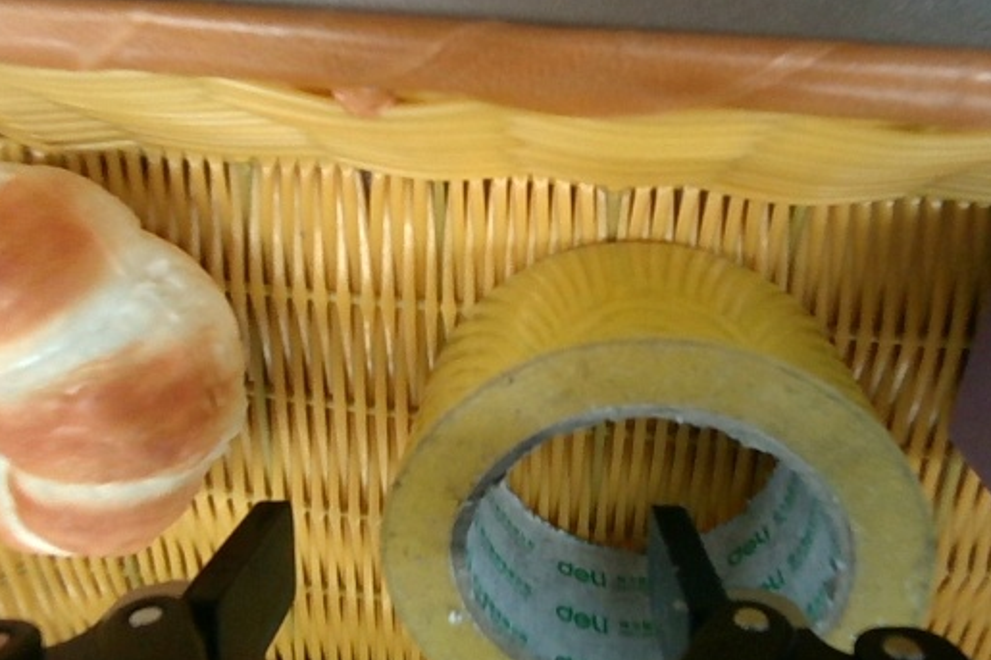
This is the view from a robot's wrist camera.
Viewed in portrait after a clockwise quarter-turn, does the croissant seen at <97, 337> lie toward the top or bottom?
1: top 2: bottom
1
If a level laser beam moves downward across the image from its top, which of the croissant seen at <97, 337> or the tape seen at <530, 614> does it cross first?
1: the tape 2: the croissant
2
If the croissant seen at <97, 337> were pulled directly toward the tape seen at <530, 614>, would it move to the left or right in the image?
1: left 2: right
2
